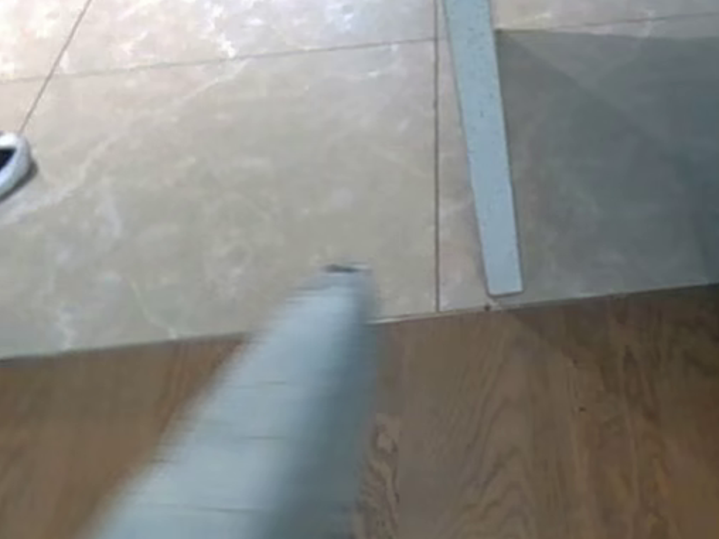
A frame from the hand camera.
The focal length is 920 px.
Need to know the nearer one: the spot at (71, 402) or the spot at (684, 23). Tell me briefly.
The spot at (71, 402), it seems.

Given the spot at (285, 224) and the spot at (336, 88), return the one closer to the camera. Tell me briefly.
The spot at (285, 224), I think.

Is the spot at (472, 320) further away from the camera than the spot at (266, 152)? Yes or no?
no

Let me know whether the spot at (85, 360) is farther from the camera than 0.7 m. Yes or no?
yes

